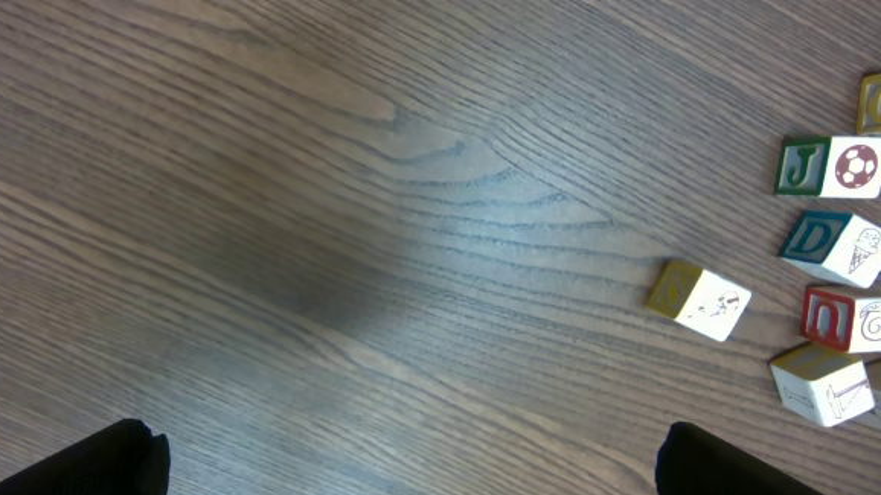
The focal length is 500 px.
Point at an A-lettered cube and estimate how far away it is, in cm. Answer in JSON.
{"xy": [817, 373], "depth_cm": 26.7}
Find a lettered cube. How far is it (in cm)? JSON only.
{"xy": [842, 309], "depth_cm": 26.4}
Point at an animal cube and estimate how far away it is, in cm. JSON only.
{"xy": [695, 297], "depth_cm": 25.1}
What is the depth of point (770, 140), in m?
0.269
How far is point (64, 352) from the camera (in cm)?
26.9
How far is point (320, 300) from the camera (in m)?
0.272
